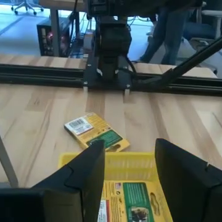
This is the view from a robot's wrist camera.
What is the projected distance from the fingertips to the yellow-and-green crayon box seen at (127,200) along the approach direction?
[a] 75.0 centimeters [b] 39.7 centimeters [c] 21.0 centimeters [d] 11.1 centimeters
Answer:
[d]
